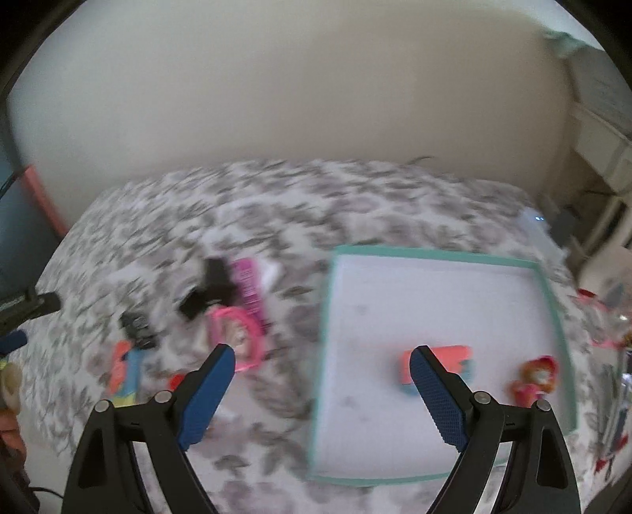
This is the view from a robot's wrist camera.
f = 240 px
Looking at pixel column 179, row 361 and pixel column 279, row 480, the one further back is pixel column 179, row 361.
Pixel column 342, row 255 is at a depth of 27.9 centimetres.
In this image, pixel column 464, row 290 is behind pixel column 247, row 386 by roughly 4.2 centimetres.
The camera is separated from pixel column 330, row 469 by 16.5 centimetres.
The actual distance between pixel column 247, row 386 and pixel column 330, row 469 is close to 11.3 centimetres.
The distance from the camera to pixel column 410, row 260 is 27.4 centimetres.
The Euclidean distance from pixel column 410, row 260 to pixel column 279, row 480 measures 27.2 centimetres.
